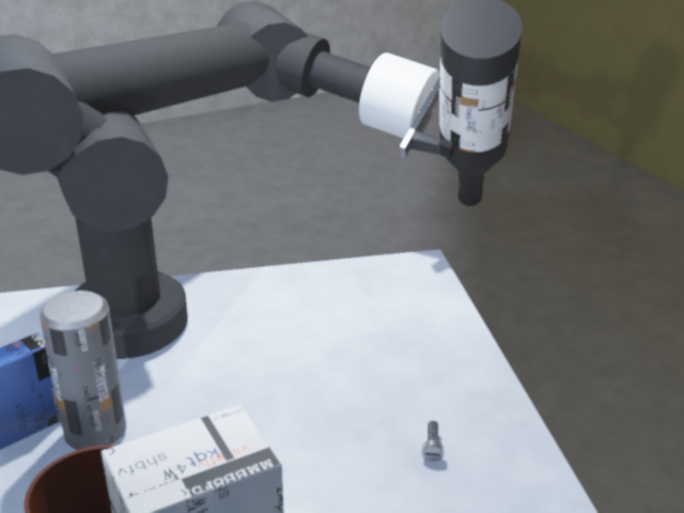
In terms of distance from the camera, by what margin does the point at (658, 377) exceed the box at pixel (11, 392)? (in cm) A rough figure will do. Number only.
158
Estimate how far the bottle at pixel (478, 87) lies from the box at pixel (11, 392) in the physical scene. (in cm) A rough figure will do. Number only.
50
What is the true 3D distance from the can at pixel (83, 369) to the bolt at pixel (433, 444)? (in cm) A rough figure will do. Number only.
29
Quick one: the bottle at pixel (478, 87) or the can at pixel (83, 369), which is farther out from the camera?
bottle
